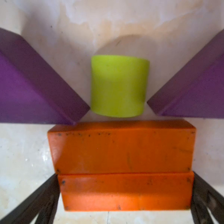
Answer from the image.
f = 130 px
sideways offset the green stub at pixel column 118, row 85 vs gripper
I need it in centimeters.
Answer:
left: 0.1
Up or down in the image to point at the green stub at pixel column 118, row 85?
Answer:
up
